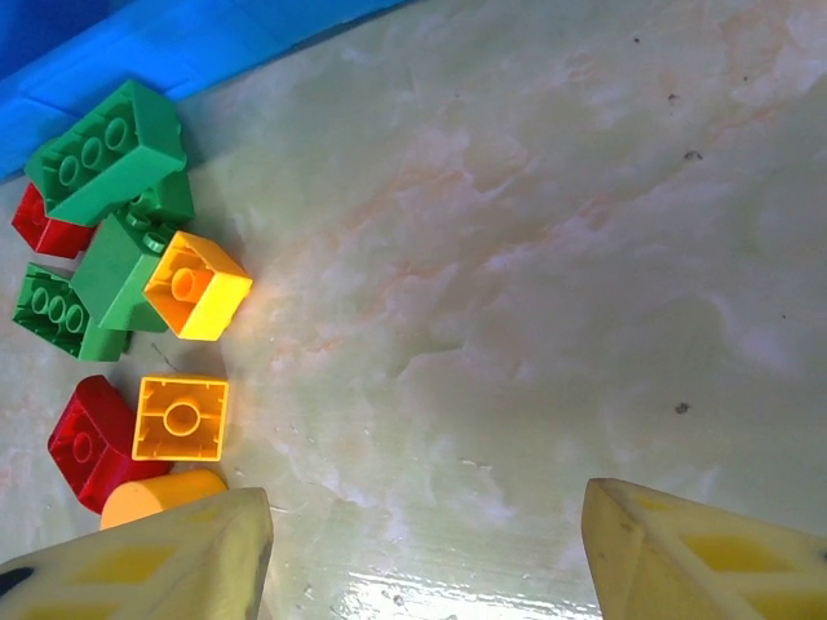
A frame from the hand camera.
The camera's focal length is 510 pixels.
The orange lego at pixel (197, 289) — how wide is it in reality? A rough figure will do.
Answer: 36 mm, roughly.
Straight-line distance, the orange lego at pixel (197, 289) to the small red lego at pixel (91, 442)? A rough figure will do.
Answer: Just about 86 mm.
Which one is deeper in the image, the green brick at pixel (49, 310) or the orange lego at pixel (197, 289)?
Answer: The green brick is more distant.
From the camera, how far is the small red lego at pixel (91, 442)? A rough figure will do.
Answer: About 215 mm from the camera.
